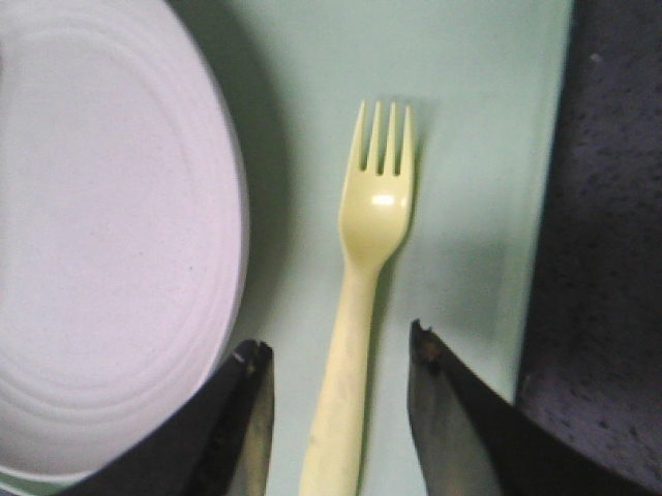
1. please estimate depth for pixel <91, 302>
I'd say 22.9 centimeters.
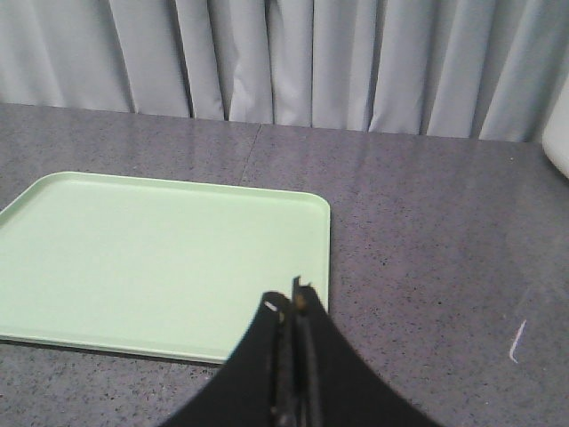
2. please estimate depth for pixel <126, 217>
I'd say 51.4 centimeters.
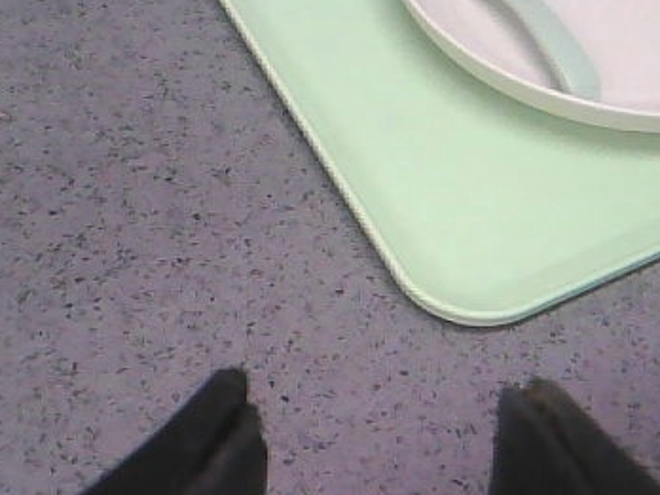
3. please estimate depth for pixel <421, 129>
I'd say 38.0 centimeters.
